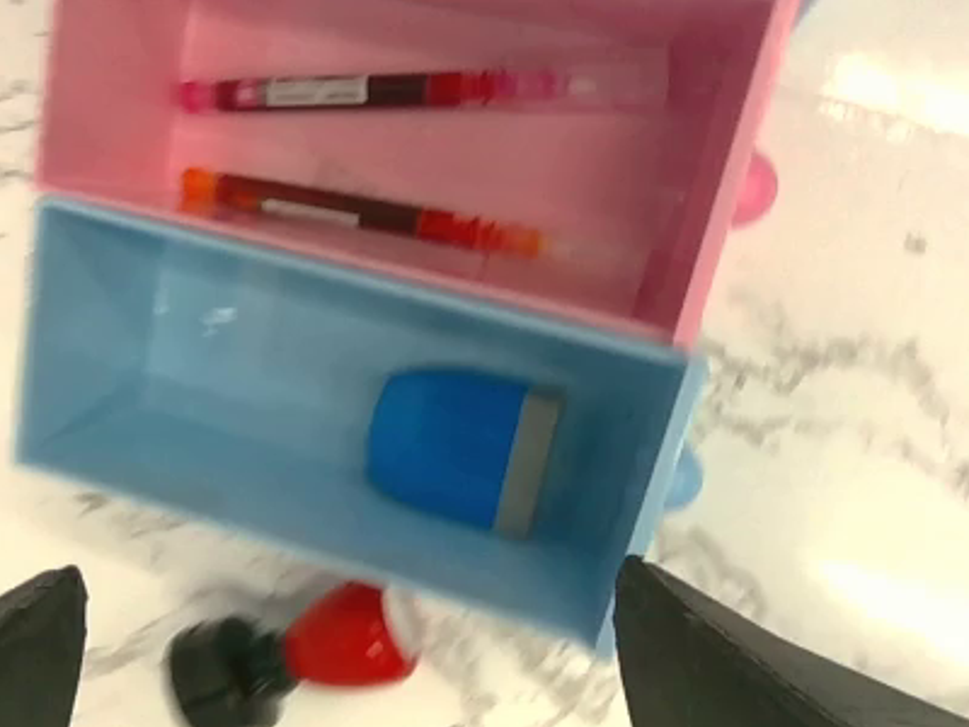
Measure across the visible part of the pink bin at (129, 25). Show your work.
Real span ≈ 16.8 cm
Edge pixels: (49, 59), (746, 164)
Apparent span = √((746 − 49)² + (164 − 59)²) = 705 px
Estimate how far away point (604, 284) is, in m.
0.271
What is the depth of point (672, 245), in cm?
24.4
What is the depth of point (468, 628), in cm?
31.1
